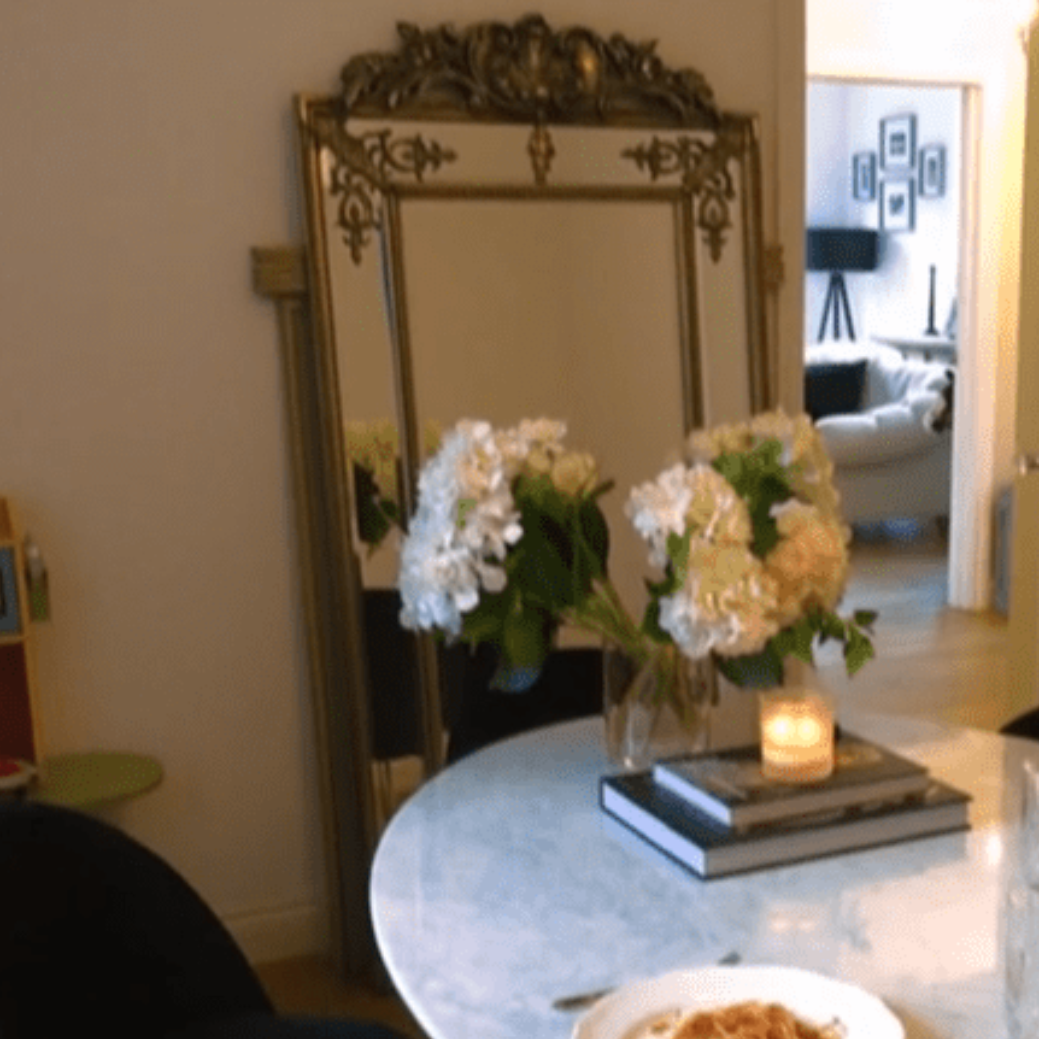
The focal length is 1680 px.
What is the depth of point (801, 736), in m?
1.92
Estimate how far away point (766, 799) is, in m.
1.91
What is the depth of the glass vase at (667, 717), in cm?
205.1
